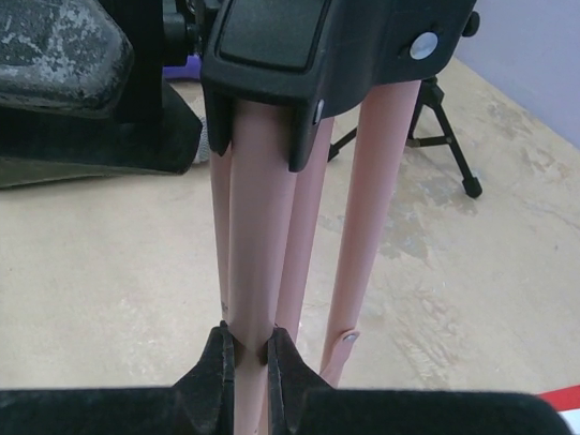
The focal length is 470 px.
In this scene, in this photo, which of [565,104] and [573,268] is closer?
[573,268]

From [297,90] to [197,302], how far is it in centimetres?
34.1

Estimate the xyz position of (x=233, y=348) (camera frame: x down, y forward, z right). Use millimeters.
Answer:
(34, 119, -15)

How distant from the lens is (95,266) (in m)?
0.410

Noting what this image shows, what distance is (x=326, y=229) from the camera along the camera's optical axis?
1.501 feet

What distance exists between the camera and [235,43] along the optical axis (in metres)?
0.076

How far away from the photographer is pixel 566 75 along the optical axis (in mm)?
555

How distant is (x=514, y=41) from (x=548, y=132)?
0.400 ft

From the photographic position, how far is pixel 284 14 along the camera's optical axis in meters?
0.078

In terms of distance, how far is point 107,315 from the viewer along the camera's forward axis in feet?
1.249

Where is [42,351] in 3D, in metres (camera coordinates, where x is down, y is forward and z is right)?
(0.108, 0.356, -0.198)

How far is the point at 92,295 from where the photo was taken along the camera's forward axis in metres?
0.392

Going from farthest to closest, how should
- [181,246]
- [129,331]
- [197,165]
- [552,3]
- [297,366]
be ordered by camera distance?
[552,3]
[197,165]
[181,246]
[129,331]
[297,366]

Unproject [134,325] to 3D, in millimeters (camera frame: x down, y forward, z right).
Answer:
(90, 378, -130)

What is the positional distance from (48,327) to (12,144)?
31.2 cm

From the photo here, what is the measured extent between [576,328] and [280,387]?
41.0 cm

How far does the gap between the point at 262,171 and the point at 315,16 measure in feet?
0.097

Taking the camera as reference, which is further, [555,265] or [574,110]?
[574,110]

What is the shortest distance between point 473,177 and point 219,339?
1.408 ft

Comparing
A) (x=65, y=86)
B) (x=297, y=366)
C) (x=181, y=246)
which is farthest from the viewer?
(x=181, y=246)

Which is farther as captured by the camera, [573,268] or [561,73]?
[561,73]

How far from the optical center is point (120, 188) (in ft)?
1.543

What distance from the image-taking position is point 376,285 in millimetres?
423
